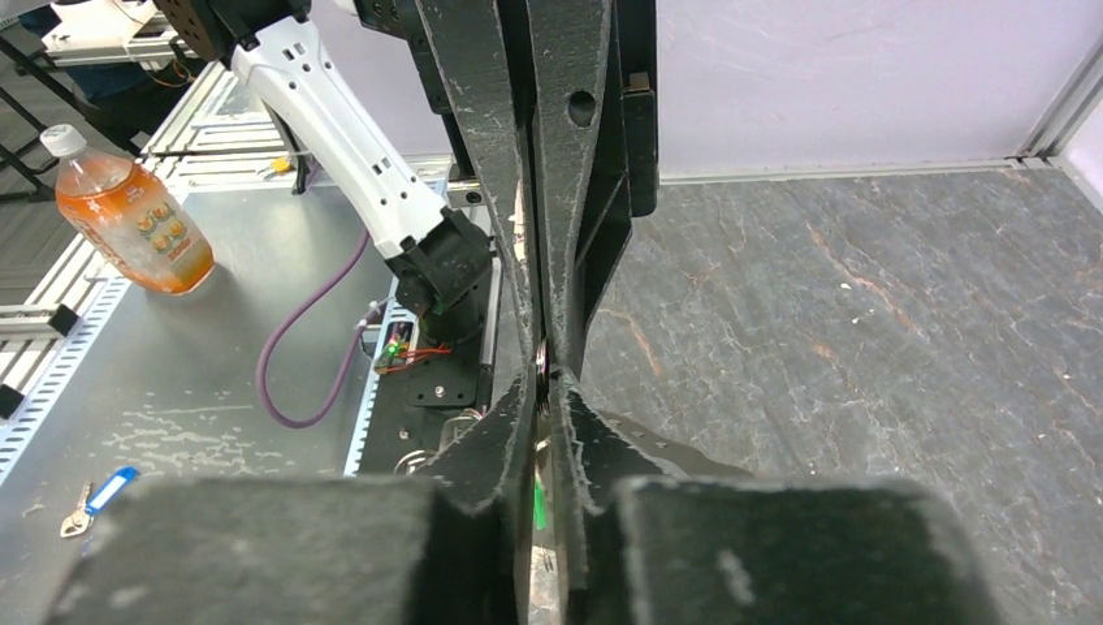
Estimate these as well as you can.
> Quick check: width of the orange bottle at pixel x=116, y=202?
3.7 in
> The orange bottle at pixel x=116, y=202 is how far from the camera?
Roughly 22.1 in.
